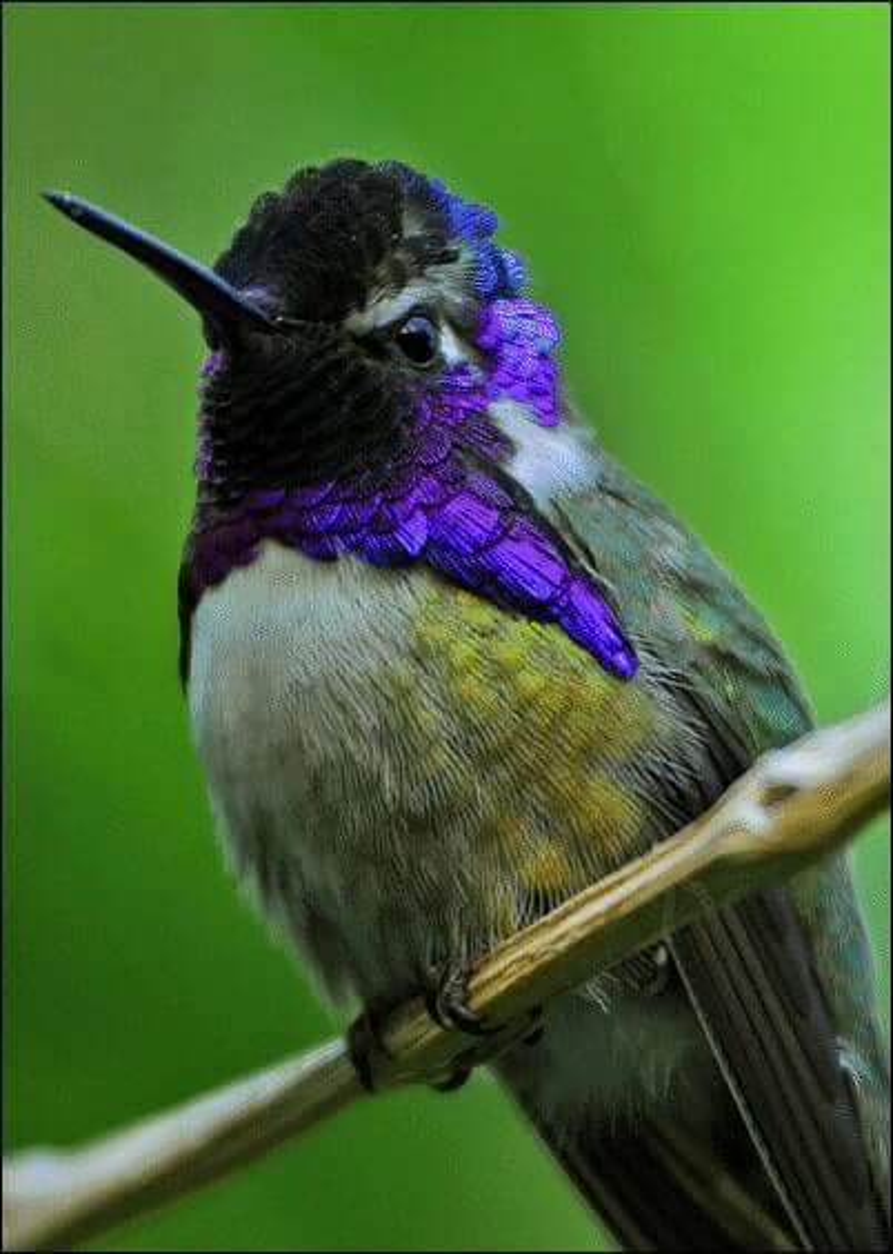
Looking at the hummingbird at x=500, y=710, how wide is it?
About 1.3 in, judging by the image.
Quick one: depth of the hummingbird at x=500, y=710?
Estimated at 6.5 in.
